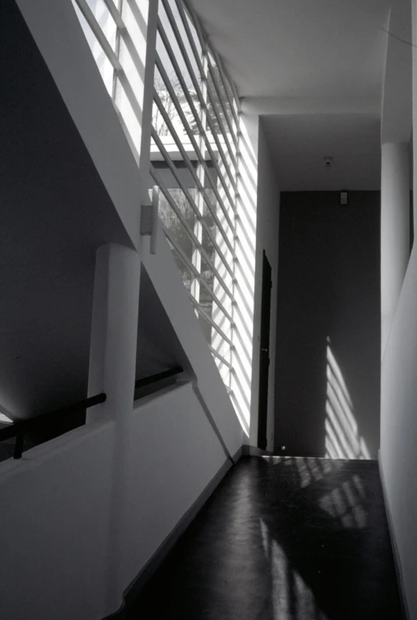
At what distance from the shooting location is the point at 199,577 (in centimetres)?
268

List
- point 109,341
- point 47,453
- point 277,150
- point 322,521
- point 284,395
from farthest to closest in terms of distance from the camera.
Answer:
point 284,395 → point 277,150 → point 322,521 → point 109,341 → point 47,453

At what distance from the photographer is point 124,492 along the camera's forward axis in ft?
7.59

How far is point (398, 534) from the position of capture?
284 cm

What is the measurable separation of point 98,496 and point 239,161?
3717mm

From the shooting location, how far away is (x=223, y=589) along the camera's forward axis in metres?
2.54

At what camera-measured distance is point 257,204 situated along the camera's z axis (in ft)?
18.7

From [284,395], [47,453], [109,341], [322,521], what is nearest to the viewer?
[47,453]

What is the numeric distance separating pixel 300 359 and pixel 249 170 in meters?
3.06

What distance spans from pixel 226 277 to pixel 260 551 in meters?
2.14

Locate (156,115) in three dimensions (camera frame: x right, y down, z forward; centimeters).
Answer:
(-18, -68, 224)

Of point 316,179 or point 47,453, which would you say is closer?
point 47,453

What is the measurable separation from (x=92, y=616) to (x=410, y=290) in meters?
1.70

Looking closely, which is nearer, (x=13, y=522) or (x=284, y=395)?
(x=13, y=522)

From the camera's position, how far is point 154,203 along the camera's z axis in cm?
228

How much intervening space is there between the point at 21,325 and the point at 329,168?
190 inches

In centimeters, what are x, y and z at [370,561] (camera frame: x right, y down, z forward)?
(74, 115, 294)

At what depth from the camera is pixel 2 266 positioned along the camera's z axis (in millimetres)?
2458

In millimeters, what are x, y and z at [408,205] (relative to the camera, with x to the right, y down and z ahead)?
(1636, -857, 5255)

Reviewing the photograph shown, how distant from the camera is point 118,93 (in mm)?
1760

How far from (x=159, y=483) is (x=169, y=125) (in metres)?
1.60

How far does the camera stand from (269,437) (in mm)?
7434
